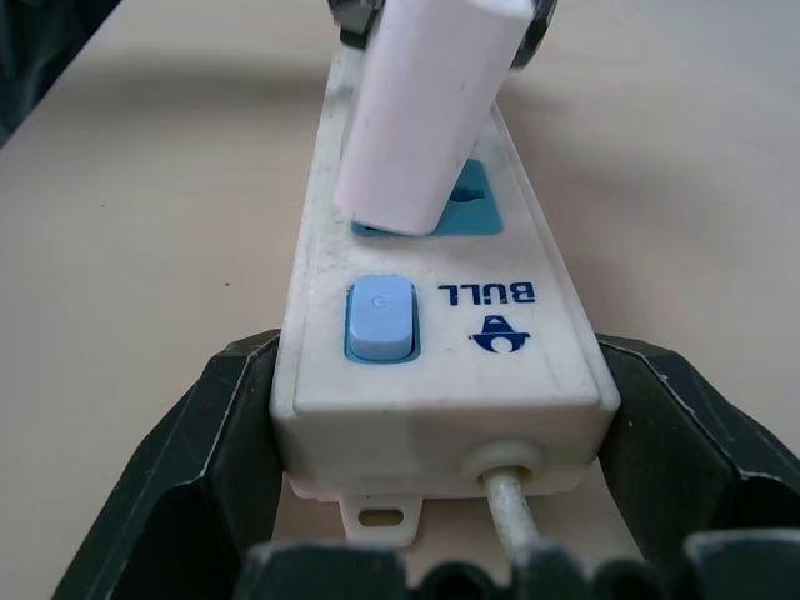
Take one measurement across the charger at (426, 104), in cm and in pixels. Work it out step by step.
True size ≈ 2.3 cm
Opposite edges: (362, 75), (482, 129)
Size in pixels = √((482 − 362)² + (129 − 75)²) = 132 px
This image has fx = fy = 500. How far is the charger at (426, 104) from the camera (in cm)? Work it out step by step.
Depth = focal length × true size ÷ size in pixels = 500 × 2.3 ÷ 132 = 8.7 cm
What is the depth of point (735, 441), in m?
0.06
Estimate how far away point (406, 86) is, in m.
0.08
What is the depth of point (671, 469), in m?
0.07
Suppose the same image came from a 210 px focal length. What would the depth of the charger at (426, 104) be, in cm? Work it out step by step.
Depth = focal length × true size ÷ size in pixels = 210 × 2.3 ÷ 132 = 3.7 cm
